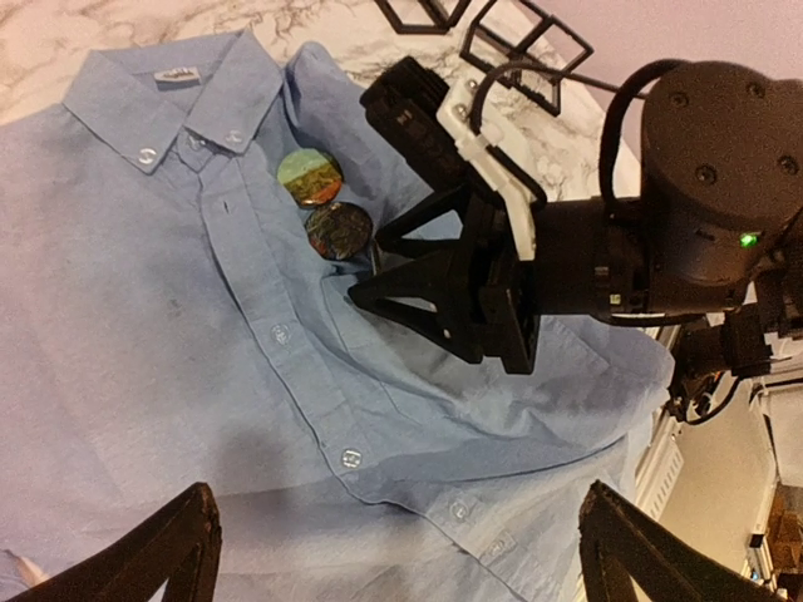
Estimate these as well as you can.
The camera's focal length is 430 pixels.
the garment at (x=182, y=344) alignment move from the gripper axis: Left by 0.124 m; down by 0.032 m
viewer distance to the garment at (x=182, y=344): 0.223 m
